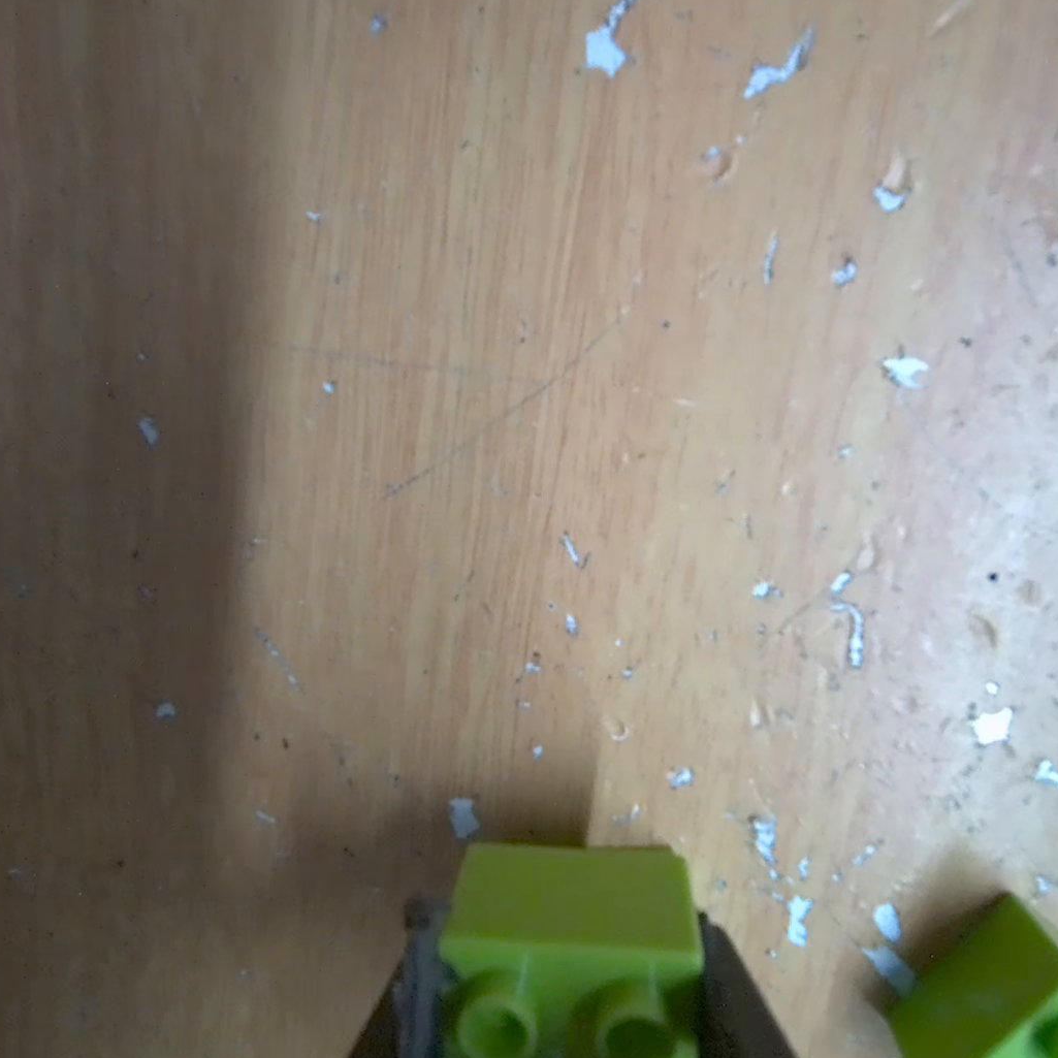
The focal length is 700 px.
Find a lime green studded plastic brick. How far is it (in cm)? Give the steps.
Position in the image: (570, 948)
Opposite edges: (446, 1011), (696, 1011)
Span in the image = 696 − 446 = 250 px
Real span ≈ 2.8 cm
Distance from the camera = focal length × real span / span in the image = 700 × 2.8 / 250 = 7.8 cm
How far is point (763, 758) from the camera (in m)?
0.117
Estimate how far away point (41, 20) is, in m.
0.105
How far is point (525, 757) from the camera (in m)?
0.120
